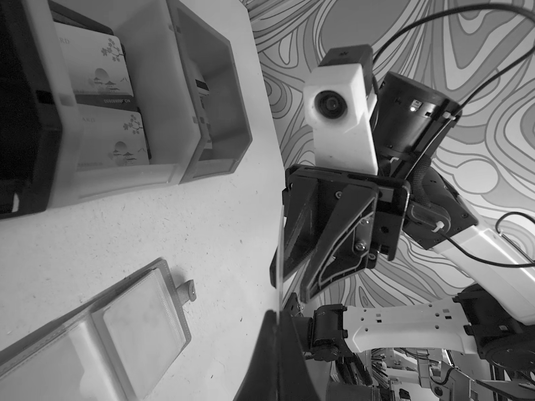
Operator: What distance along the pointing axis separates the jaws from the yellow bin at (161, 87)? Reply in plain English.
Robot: Measured along the approach axis, the fingertips are short of the yellow bin at (161, 87) by 20.1 cm.
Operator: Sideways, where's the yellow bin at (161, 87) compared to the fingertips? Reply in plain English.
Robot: To be in line with the yellow bin at (161, 87), the fingertips should slide 11.7 cm left.
